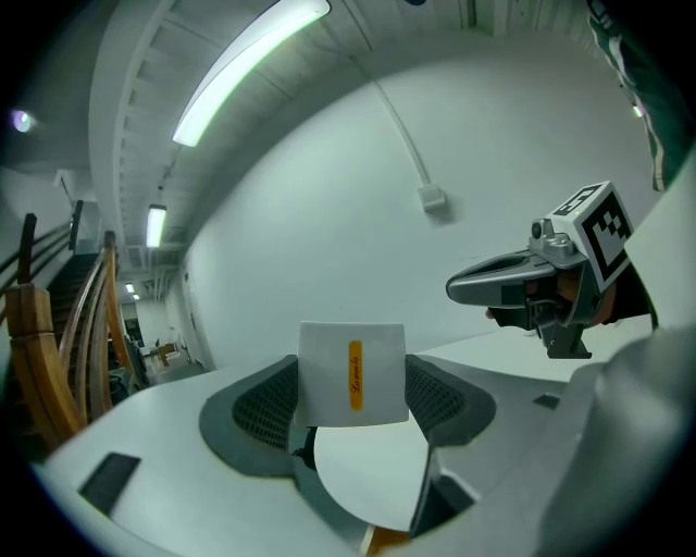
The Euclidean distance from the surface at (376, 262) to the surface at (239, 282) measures 122 cm.
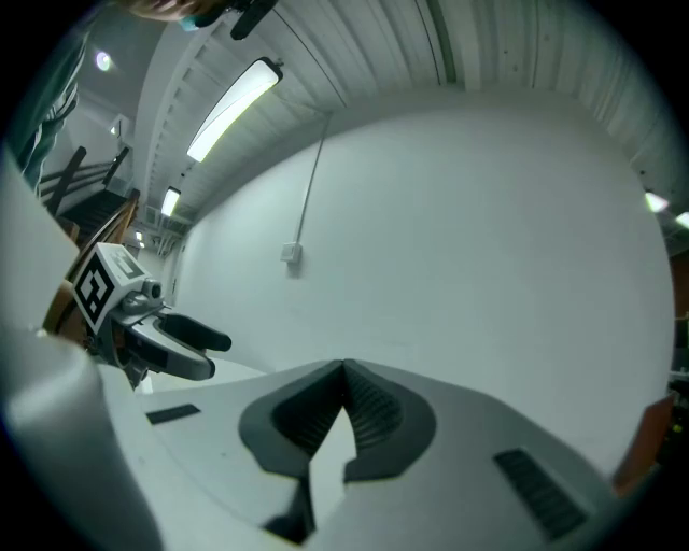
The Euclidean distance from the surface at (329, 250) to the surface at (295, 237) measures 24 cm.
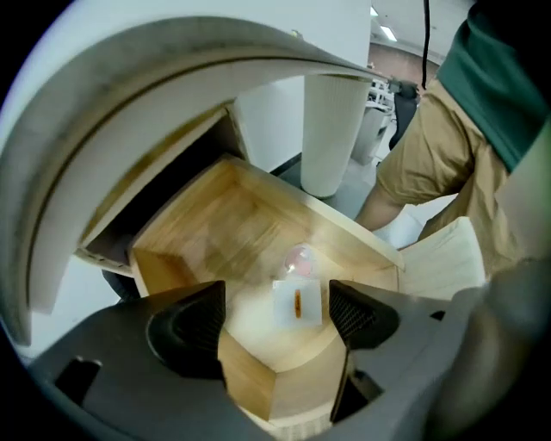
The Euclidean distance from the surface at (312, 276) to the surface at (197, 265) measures 20 cm.
